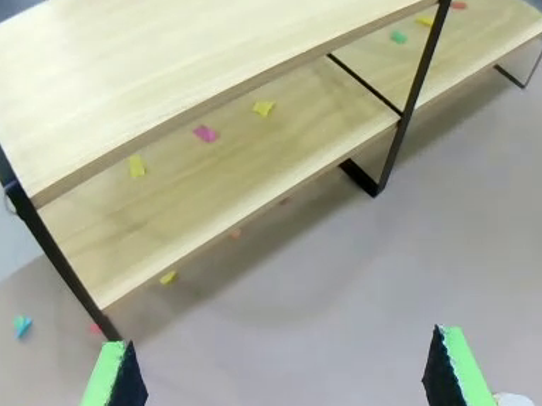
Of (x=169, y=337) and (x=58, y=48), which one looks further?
(x=169, y=337)

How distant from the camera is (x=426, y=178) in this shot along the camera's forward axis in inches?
29.17

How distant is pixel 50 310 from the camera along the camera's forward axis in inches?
23.88

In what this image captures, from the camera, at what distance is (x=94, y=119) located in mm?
329

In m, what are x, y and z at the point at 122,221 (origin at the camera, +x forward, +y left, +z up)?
(0.495, 0.147, -0.018)

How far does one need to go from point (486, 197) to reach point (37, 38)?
63.5 centimetres

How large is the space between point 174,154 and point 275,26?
0.206m

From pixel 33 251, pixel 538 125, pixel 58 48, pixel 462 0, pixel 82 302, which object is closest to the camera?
pixel 58 48

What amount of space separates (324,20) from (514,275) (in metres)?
0.466

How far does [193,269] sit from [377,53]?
0.372 m

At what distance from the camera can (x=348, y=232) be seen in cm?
68.6

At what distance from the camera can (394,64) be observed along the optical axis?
642 mm

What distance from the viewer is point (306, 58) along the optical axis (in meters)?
0.381

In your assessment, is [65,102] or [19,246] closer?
[65,102]

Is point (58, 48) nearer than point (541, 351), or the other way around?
point (58, 48)

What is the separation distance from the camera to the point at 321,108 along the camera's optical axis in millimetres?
590

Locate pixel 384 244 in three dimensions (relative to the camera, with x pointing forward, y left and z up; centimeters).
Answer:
(67.9, -15.2, -5.5)

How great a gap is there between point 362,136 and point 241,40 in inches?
9.15

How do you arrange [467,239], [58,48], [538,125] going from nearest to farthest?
[58,48]
[467,239]
[538,125]

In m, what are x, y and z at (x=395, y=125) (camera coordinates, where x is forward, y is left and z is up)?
(0.589, -0.146, 0.092)

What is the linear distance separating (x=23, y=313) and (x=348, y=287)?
422 mm

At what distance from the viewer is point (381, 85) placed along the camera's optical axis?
0.618 meters

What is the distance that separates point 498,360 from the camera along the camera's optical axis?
1.937 feet
